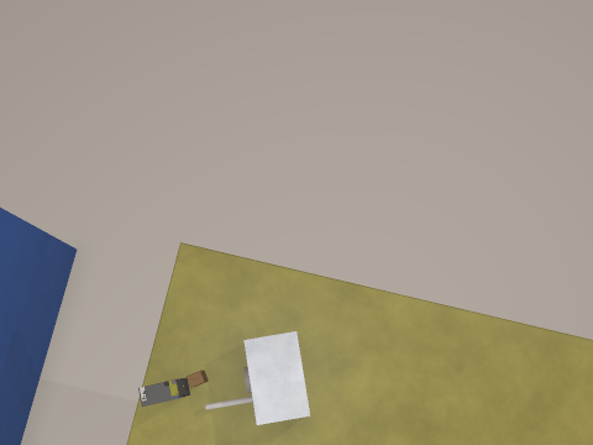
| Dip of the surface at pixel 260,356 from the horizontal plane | 0 deg |
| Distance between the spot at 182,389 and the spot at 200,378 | 3 centimeters |
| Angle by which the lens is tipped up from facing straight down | 10 deg |
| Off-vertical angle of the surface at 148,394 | 90 deg |
